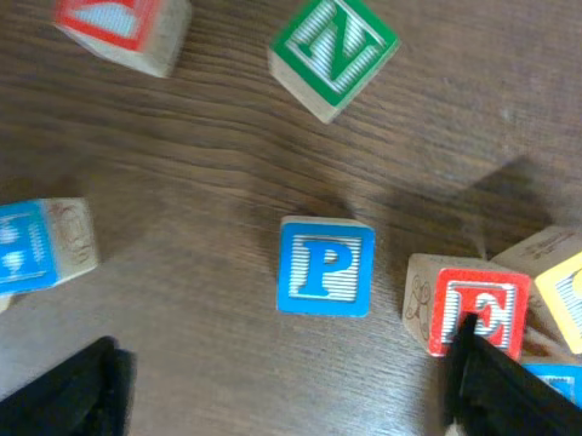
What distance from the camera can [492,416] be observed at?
2.99 inches

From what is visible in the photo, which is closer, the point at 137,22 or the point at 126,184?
the point at 137,22

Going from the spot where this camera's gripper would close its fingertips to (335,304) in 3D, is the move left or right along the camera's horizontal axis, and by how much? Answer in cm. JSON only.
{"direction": "right", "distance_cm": 2.1}

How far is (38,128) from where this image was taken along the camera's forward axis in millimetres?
156

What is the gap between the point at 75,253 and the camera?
0.14 metres

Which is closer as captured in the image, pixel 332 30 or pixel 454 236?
pixel 332 30

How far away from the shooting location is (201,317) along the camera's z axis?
0.16 meters

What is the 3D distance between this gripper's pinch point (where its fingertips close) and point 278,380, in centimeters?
8.0

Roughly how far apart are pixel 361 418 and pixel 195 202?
0.377 ft

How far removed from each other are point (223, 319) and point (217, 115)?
0.277 feet

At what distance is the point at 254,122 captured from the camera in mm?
158

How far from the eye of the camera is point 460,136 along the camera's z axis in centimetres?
16.1

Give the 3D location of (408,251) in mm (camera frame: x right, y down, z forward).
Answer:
(47, 14, 163)

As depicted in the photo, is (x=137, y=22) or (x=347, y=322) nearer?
(x=137, y=22)

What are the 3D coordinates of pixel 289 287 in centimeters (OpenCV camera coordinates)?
(-0.1, 2.3, 13.1)

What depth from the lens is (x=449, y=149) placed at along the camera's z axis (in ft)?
0.53

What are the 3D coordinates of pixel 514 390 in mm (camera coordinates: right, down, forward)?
(38, 30, 69)

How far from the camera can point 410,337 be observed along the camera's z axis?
0.17 m

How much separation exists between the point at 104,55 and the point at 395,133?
118 mm

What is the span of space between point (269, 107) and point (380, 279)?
83 mm

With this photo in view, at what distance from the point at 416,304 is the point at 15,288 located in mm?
144

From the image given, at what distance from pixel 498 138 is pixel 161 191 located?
13.8 centimetres

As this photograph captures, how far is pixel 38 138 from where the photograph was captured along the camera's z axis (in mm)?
157

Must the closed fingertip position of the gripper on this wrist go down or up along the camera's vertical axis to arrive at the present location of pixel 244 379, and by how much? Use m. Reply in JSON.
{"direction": "down", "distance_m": 0.034}

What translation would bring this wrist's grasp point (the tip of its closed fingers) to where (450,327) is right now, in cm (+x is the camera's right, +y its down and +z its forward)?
(5.9, 0.2, 3.9)
